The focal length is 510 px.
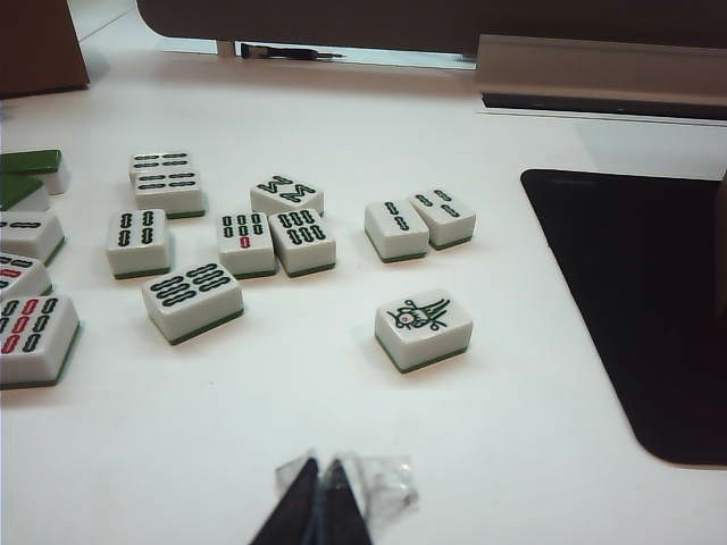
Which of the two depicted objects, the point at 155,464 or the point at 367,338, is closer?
the point at 155,464

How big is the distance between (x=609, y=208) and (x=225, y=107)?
0.388 m

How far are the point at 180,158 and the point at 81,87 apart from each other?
26.6 cm

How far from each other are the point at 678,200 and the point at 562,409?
0.268 meters

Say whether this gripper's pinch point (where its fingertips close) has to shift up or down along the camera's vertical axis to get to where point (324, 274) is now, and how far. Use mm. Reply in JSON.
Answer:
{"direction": "up", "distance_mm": 38}

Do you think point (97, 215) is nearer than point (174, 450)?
No

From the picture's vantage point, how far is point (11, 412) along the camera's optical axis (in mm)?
237

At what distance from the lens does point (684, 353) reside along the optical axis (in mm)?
288

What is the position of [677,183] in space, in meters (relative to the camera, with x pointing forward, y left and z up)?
(0.452, -0.265, 0.079)

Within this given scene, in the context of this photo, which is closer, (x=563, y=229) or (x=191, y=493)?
(x=191, y=493)

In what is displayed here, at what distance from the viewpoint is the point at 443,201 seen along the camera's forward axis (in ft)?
1.206

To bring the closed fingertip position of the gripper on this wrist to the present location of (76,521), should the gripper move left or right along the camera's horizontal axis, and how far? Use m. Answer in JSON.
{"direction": "left", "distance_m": 0.106}

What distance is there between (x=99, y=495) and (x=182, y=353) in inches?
3.09

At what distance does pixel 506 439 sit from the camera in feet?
0.786

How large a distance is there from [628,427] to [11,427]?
0.285m

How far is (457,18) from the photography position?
25.37 inches

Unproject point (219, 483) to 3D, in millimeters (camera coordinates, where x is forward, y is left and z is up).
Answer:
(215, 64, -87)

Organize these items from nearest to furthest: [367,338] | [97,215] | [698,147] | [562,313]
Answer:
[367,338]
[562,313]
[97,215]
[698,147]

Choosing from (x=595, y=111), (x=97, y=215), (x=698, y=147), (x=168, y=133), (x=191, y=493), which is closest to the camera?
(x=191, y=493)

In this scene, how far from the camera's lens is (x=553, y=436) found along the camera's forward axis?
9.54 inches

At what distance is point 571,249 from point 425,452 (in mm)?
201

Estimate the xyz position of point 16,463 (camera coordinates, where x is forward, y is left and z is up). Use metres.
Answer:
(0.217, 0.150, -0.080)

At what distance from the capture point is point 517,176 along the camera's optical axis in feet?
1.490

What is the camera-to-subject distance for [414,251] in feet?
1.134

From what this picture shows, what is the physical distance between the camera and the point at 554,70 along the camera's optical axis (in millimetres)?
646

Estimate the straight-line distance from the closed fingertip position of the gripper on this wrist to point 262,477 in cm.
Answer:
13.8

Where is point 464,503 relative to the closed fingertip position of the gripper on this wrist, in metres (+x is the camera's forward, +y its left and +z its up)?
(0.119, -0.047, -0.057)
